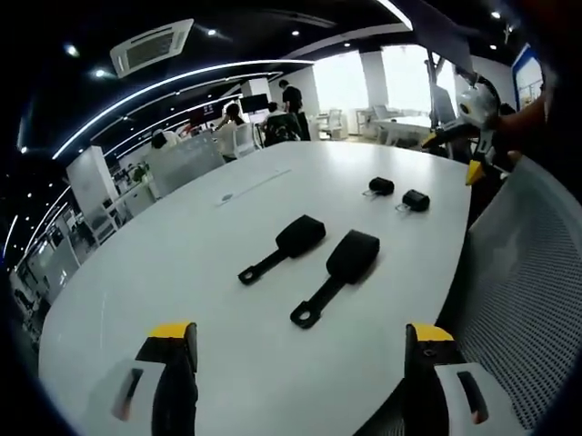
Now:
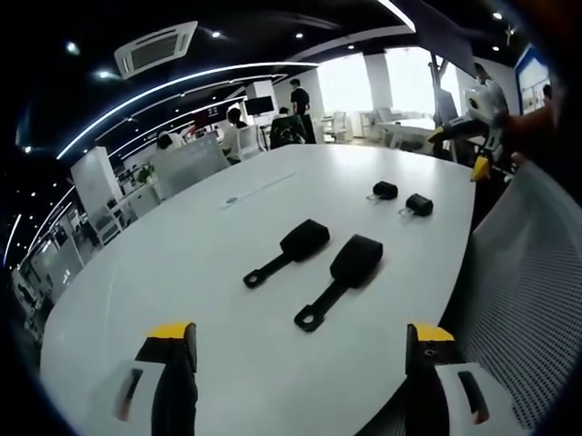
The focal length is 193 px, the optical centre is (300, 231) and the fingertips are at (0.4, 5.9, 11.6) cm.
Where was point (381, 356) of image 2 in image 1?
[379, 353]
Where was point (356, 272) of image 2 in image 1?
[353, 267]
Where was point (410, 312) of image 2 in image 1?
[407, 309]
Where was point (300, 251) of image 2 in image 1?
[296, 247]
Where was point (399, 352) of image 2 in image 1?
[398, 352]
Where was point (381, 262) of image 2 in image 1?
[378, 258]
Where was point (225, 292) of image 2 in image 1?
[220, 289]
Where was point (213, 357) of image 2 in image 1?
[210, 357]
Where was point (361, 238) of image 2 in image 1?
[357, 233]
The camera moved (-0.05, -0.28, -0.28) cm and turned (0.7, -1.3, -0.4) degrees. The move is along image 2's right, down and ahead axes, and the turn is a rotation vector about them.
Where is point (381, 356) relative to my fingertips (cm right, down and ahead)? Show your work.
In image 1: (379, 353)
Lens distortion: too large to triangulate
Estimated depth ≈ 15.9 cm
Right of the camera ≈ 8.6 cm
Down from the camera ≈ 13.2 cm
From the fingertips = (right, down, depth) − fingertips = (8.6, 13.2, 15.9) − (0.4, 5.9, 11.6) = (8.2, 7.3, 4.3) cm
Would the fingertips close on that exact spot? no
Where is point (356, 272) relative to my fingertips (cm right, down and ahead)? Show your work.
In image 1: (353, 267)
Lens distortion: small
With the camera's turn undone = (353, 267) rotated by (-0.7, 1.3, 0.4) degrees = (358, 270)
Parallax in x = 358 − 356 = 2 px, too small to triangulate
Estimated depth ≈ 23.5 cm
Right of the camera ≈ 7.2 cm
Down from the camera ≈ 5.2 cm
From the fingertips = (right, down, depth) − fingertips = (7.2, 5.2, 23.5) − (0.4, 5.9, 11.6) = (6.8, -0.7, 11.9) cm
Would the fingertips close on that exact spot? no
